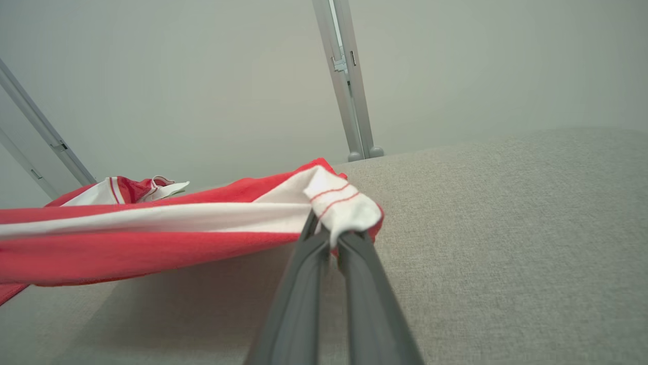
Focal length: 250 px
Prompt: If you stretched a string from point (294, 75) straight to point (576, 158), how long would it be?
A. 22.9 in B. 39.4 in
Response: A

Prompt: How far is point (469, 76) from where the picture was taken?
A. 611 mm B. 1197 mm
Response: A

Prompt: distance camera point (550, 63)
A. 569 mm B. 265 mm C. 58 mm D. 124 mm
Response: A

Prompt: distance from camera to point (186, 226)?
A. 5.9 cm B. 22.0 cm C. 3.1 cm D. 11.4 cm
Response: D

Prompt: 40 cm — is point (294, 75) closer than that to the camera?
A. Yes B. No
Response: B

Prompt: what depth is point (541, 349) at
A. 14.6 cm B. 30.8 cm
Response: A

